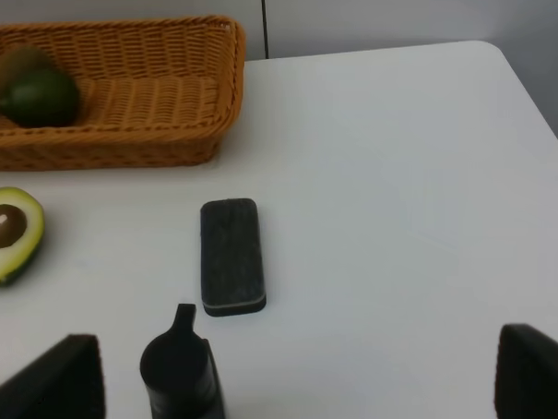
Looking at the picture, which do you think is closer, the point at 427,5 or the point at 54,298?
the point at 54,298

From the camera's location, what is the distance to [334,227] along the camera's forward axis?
482 mm

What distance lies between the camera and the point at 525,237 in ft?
1.52

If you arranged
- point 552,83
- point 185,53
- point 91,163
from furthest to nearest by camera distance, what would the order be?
point 552,83, point 185,53, point 91,163

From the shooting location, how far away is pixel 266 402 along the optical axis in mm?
379

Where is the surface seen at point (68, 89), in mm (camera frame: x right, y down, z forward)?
(-209, -120, 560)

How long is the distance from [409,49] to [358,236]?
0.30 metres

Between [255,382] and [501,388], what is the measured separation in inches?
11.50

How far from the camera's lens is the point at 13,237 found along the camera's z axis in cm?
44.0

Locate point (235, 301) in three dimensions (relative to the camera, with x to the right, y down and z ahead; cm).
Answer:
(-3.3, 6.9, 41.8)

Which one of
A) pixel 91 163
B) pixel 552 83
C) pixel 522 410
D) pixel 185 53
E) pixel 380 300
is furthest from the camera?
pixel 552 83

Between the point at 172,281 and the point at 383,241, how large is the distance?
179mm

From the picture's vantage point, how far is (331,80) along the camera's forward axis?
0.63m

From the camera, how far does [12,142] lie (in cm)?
48.3

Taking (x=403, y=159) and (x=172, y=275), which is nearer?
(x=172, y=275)

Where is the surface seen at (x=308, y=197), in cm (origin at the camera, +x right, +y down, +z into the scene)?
(2.7, -1.1, 50.8)

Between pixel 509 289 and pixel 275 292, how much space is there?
0.594ft

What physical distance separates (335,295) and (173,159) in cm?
20.7

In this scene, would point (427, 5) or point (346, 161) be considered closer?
point (346, 161)

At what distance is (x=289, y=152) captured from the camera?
55.0 centimetres

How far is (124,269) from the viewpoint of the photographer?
18.18 inches

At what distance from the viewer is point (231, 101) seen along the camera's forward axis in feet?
1.67

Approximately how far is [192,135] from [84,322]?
0.574 ft
